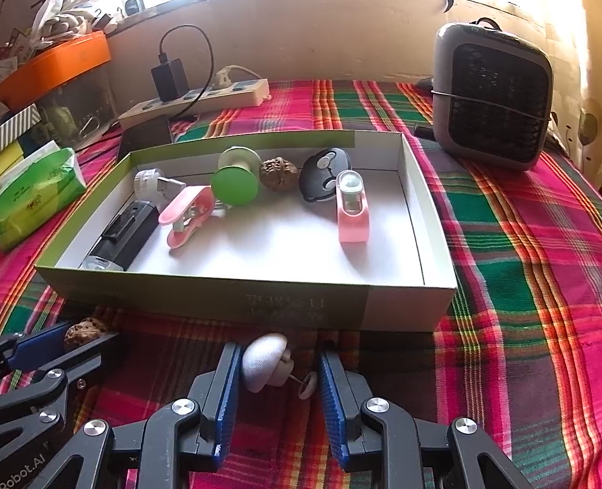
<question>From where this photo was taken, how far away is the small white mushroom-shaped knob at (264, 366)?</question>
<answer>3.9 inches</answer>
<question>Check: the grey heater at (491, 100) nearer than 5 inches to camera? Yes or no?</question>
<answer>no</answer>
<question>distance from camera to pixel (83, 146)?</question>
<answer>16.6 inches</answer>
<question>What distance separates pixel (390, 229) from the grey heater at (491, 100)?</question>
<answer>6.3 inches</answer>
